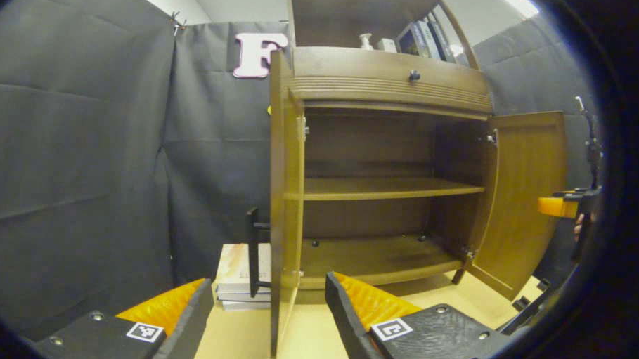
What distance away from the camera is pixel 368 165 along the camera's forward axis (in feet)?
2.977

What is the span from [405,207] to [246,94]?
969 millimetres

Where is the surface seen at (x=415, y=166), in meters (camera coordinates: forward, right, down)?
(0.928, 0.426, -0.059)

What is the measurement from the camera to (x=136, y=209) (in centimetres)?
61.9

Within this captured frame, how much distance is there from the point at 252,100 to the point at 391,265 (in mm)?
1004

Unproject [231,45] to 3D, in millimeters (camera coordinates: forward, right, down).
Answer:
(944, -429, -832)

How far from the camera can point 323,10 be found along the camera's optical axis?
71.0 cm

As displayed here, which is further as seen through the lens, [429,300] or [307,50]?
[429,300]

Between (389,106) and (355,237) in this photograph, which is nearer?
(389,106)

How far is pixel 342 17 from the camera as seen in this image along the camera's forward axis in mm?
752

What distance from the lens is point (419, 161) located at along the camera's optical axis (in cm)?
92.6

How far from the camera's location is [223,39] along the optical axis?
3.041ft

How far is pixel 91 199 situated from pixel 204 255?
2.053ft

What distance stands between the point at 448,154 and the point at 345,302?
2.866 ft

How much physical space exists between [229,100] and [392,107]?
31.39 inches

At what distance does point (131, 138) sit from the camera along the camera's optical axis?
1.998 ft

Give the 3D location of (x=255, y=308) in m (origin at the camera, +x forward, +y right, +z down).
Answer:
(0.557, -0.164, 0.446)

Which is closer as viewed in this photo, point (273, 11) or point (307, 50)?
point (307, 50)

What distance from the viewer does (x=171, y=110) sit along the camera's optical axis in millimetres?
839

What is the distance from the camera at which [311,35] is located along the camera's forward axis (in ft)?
2.687

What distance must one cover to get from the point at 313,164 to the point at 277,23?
973mm
